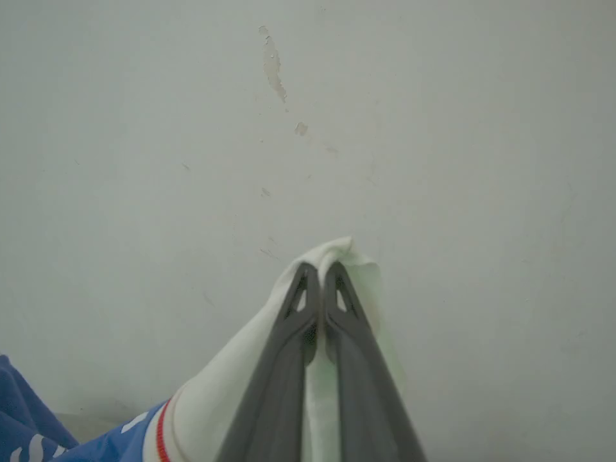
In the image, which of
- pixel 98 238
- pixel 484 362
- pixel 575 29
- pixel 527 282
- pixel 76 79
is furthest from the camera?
pixel 98 238

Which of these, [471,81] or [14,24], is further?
[14,24]

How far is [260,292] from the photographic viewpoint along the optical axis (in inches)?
19.58

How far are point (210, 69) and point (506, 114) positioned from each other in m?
0.35

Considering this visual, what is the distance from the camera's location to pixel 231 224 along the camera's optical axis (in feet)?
1.55

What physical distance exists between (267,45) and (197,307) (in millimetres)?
411

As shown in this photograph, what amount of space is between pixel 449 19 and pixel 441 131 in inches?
4.26

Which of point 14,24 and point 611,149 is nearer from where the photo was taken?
point 611,149

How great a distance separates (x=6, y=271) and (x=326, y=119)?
767mm

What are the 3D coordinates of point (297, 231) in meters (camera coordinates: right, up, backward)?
(-0.015, -0.002, -0.446)

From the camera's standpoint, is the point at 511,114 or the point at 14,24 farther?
the point at 14,24

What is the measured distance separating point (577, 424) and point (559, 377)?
92mm

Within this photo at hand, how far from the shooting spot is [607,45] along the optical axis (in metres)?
0.29

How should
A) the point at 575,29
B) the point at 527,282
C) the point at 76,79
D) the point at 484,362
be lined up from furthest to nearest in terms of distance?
1. the point at 76,79
2. the point at 484,362
3. the point at 527,282
4. the point at 575,29

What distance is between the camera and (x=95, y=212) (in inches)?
21.54

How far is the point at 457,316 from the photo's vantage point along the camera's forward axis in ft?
1.35

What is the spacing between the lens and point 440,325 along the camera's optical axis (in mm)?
425

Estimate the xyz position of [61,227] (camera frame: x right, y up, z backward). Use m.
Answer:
(-0.444, 0.006, -0.585)

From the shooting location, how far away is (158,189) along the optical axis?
493 mm

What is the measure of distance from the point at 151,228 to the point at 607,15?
0.62 meters

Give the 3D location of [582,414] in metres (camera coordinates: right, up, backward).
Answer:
(0.392, -0.261, -0.398)

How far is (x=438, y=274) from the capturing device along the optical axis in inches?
15.91

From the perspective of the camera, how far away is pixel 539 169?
33.6 centimetres
